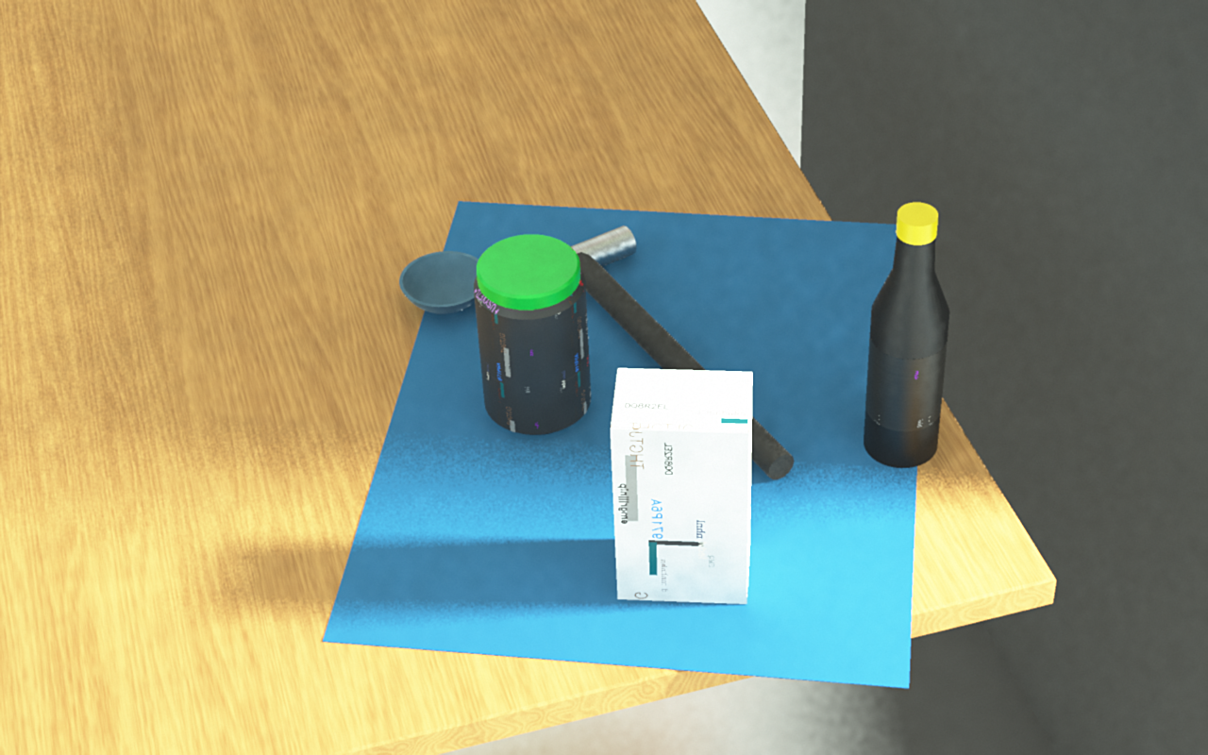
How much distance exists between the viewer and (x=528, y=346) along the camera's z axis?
1716 mm

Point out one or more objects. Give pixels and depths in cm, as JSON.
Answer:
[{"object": "bottle", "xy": [907, 348], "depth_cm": 166.0}, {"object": "box", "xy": [681, 484], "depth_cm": 155.9}]

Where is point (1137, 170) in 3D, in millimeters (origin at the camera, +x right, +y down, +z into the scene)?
(499, -194, 2034)

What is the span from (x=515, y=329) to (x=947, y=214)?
0.968m

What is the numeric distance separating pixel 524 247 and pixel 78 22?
2.615 feet

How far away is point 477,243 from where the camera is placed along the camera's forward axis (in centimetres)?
198.4

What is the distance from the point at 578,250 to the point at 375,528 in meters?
0.354

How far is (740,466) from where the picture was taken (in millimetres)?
1543

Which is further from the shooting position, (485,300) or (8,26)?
(8,26)

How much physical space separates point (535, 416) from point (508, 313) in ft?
0.347

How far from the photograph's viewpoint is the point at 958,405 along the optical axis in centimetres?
263.9

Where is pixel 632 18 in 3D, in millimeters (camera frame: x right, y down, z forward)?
(30, -375, 2267)

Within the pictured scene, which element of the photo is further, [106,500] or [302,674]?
[106,500]

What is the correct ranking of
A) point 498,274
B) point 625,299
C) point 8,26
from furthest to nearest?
point 8,26, point 625,299, point 498,274

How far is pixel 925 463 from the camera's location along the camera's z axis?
5.729 ft

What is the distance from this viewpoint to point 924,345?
5.442 feet

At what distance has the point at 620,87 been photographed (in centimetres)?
217.1

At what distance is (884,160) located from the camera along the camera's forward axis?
2.711 m
